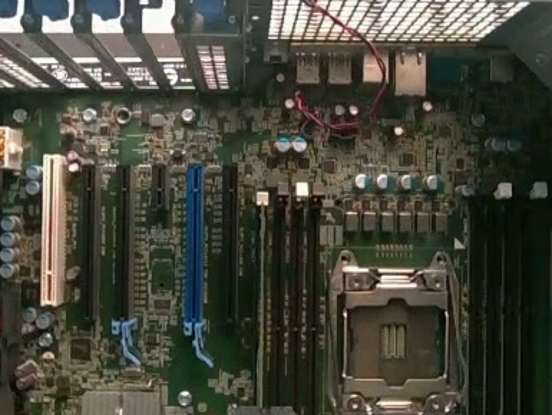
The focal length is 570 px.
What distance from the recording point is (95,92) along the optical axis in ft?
1.078

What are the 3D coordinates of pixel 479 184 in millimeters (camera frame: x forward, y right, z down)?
(337, 118, -13)

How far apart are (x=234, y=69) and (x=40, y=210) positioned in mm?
144

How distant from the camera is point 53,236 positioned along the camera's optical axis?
312 mm

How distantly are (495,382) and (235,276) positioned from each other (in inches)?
6.40

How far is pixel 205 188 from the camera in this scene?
1.085 ft

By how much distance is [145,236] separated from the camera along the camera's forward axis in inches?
12.93

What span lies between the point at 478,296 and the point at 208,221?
0.163 meters

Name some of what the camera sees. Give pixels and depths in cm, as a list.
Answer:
- motherboard [210,272]: 32.9 cm
- empty processor socket [393,339]: 33.3 cm

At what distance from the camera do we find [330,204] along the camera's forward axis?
334mm

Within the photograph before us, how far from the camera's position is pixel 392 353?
0.332m

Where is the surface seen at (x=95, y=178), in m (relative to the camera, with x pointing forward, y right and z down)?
(0.317, -0.104, -0.016)

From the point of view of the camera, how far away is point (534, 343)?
338 mm

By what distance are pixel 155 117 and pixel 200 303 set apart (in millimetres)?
111

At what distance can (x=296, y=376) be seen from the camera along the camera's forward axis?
1.076ft

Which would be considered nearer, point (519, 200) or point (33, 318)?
point (33, 318)
